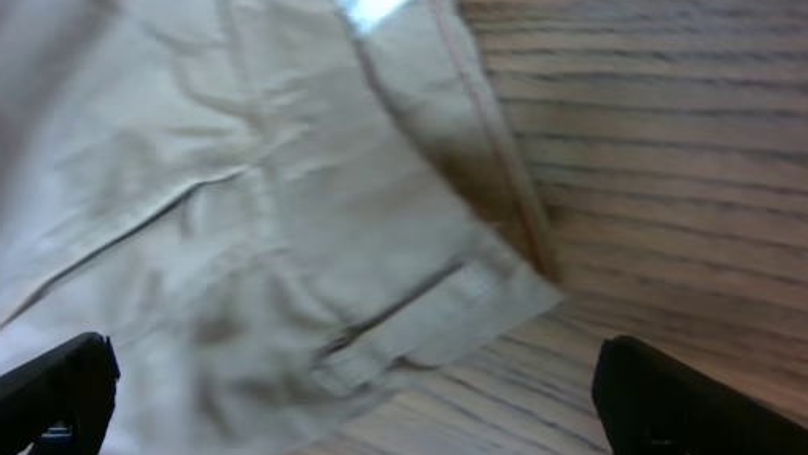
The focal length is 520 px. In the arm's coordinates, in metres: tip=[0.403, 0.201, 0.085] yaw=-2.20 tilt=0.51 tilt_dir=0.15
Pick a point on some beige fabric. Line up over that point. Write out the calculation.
Beige fabric: at (142, 175)
Spot straight below the gripper: (451, 255)
Error right in the image: about -0.140 m
Error up in the image: about 0.023 m
Image right, in the arm's axes = (cos(yaw), sin(yaw)) = (cos(-2.20), sin(-2.20)) = (-0.589, -0.808)
Image up, in the arm's axes = (-sin(yaw), cos(yaw)) = (0.808, -0.589)
Move = error right * image right + error up * image up = -0.140 * (-0.589, -0.808) + 0.023 * (0.808, -0.589) = (0.101, 0.100) m
Target = tip + move = (0.403, 0.201) + (0.101, 0.100) = (0.504, 0.301) m
Length of the move = sqrt(0.101^2 + 0.100^2) = 0.142 m
Already lined up (within 0.02 m)? 0.142 >= 0.02, so no
